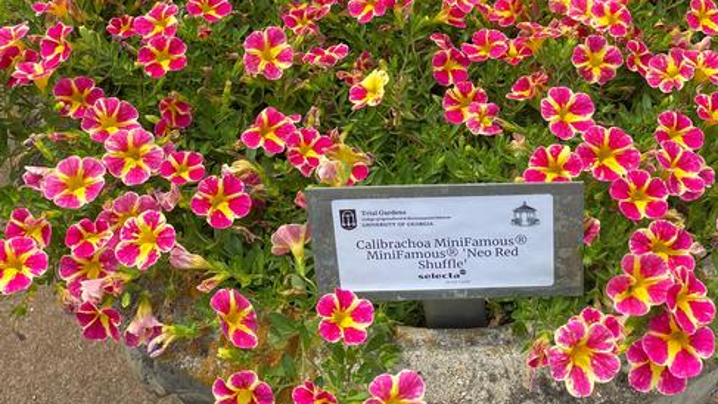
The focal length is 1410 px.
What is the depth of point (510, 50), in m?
0.799
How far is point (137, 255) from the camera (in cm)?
68.7
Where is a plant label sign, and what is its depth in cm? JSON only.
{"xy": [448, 239], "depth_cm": 67.9}
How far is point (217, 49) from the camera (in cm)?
84.1
